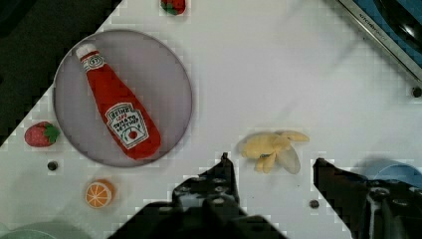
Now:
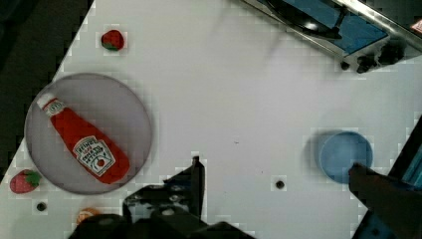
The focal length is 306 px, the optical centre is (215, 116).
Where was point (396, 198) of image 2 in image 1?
on the gripper
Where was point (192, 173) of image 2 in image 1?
on the gripper
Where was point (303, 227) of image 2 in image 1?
out of view
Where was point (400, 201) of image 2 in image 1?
on the gripper
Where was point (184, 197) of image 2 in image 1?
on the gripper
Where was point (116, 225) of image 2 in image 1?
on the gripper
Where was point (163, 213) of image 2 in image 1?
on the gripper
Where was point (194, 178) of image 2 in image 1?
on the gripper
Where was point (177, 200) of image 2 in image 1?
on the gripper
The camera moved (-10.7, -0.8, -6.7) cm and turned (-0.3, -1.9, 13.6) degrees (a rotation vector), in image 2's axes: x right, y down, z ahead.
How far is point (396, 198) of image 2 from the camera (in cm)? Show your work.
Match in image 1: it moves with the camera, so can't triangulate
Depth ≈ 12.9 cm
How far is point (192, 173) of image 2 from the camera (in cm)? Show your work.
Match in image 1: it moves with the camera, so can't triangulate
Depth ≈ 13.8 cm
